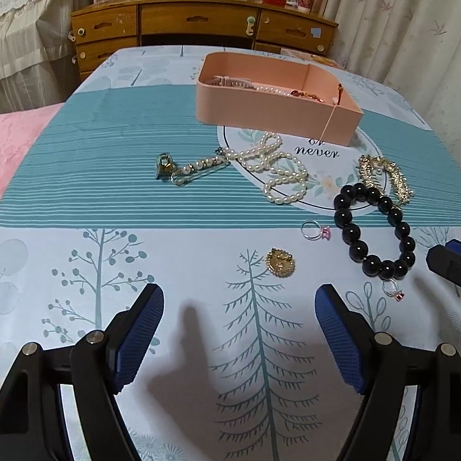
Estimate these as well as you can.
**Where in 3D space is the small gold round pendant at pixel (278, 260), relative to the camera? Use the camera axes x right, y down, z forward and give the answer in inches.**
[1.1, 1.0, 6.4]

